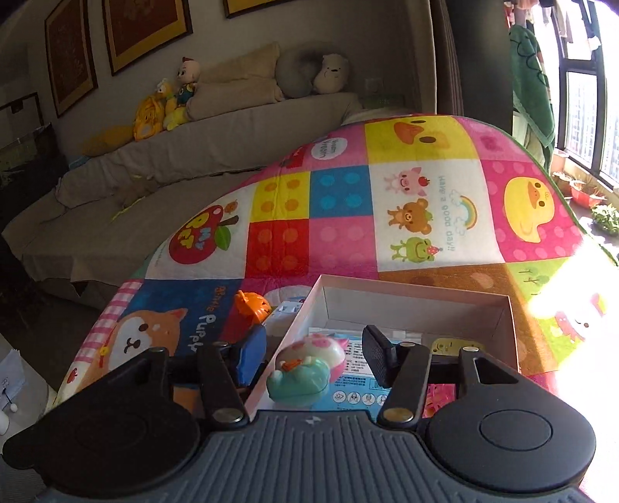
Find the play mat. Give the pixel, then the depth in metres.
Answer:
(348, 201), 0.449 metres

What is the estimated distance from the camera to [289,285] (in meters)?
0.40

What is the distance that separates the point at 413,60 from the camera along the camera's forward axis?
2.106 ft

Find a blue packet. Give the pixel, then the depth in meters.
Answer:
(358, 383), 0.200 meters

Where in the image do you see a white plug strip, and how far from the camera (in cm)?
(282, 315), 31.7 cm

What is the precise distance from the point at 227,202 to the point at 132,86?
5.143ft

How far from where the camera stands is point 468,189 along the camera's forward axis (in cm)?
41.4

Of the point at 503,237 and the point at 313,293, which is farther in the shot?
the point at 503,237

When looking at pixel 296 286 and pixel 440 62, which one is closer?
pixel 296 286

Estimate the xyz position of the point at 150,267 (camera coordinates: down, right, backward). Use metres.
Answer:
(0.009, -0.300, -0.471)

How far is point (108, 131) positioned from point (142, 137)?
287 mm

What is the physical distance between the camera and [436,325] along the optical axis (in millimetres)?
275

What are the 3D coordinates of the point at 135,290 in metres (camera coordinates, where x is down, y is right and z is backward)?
(0.050, -0.315, -0.439)

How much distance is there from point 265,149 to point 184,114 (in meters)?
0.50

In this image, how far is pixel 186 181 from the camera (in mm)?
1240

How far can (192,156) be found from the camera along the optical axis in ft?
4.03

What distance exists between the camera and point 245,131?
1116mm

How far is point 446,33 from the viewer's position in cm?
50.8

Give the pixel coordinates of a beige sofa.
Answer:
[194, 155]

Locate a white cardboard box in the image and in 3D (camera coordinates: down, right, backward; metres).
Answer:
(422, 296), at (0.034, 0.107, -0.267)

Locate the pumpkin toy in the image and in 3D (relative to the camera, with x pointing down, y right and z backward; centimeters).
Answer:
[252,306], at (5.1, -7.0, -32.6)

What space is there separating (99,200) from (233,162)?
1087mm

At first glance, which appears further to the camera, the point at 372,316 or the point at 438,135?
the point at 438,135
